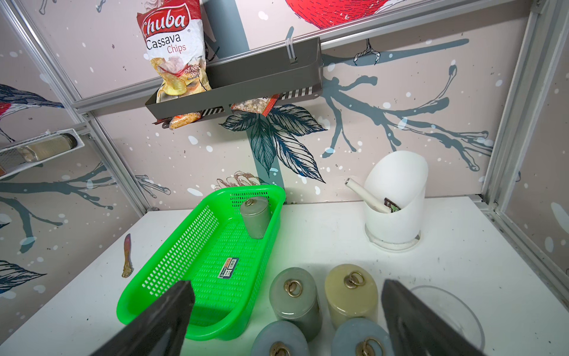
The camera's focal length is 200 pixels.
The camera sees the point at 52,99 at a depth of 24 inches.
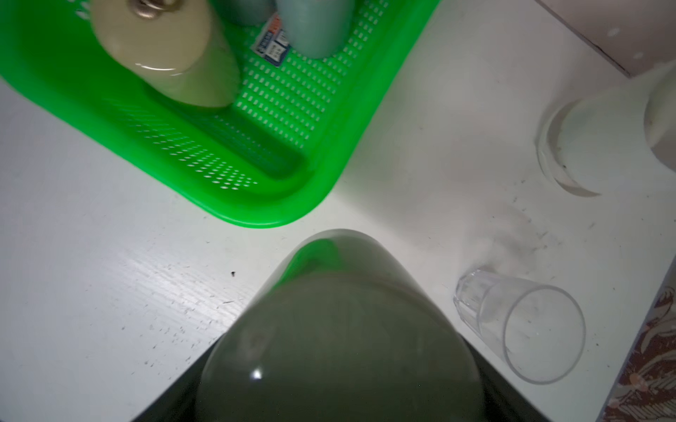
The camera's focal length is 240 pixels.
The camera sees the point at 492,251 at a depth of 12 inches.
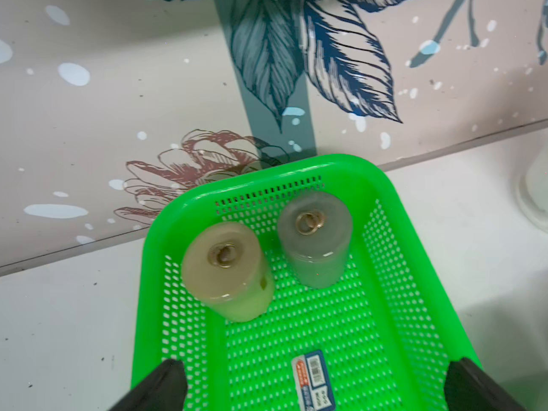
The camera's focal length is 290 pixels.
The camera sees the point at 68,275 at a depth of 17 inches.
